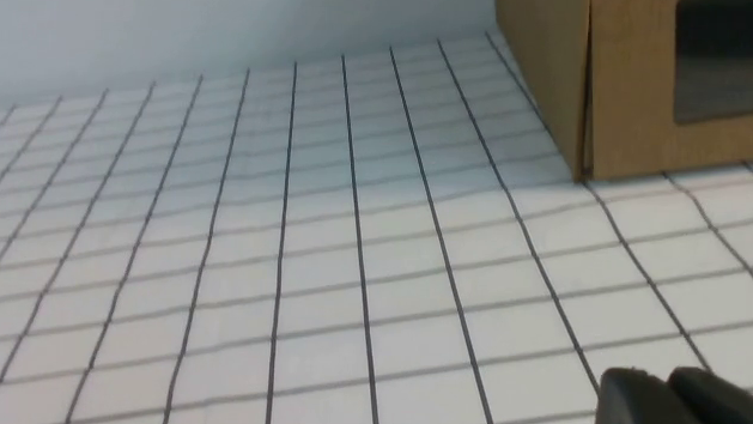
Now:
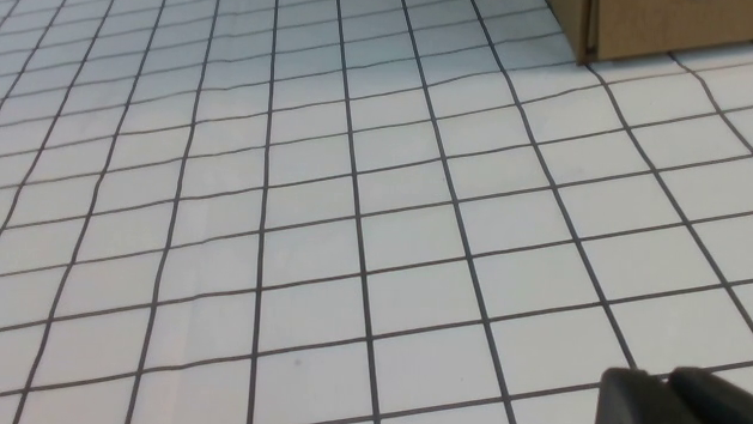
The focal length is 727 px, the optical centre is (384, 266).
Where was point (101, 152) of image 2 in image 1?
[121, 262]
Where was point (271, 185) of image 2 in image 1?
[283, 294]
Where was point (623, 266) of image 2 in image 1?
hidden
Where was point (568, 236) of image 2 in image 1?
[569, 343]
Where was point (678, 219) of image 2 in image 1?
[676, 330]
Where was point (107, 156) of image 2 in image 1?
[126, 266]
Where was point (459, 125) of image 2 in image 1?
[463, 237]
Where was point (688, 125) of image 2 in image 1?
[682, 239]
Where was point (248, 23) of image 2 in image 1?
[264, 142]
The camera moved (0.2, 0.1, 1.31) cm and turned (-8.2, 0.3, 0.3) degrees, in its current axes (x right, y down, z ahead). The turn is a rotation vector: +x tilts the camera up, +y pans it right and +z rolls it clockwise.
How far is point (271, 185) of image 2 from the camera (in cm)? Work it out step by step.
In image 1: (283, 294)
Lens distortion: small
Corrected for the turn = (283, 294) rotated by (8.2, -0.3, -0.3) degrees = (279, 190)
Shift in x = 279 − 271 = 8 px, too small to triangulate
Depth by eye ≈ 37.9 cm
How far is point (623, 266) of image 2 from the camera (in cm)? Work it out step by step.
In image 1: hidden, so can't triangulate
Depth by eye ≈ 29.6 cm
